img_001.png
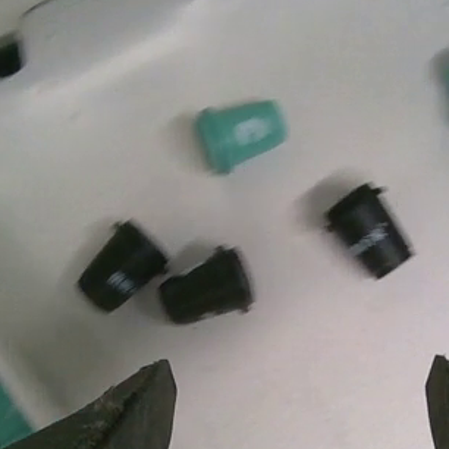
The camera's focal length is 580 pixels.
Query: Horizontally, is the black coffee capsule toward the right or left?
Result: right
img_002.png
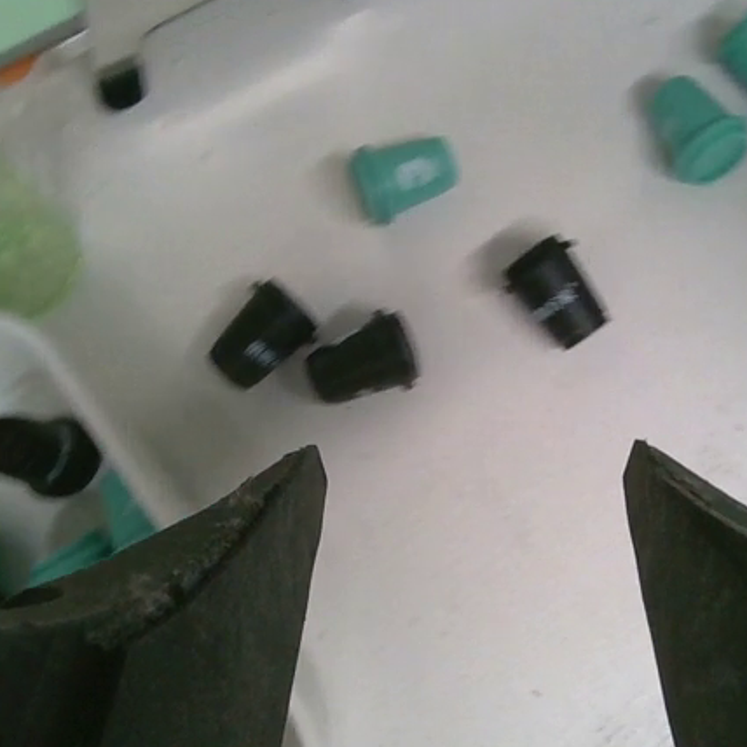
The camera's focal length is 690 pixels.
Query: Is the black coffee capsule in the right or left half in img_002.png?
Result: right
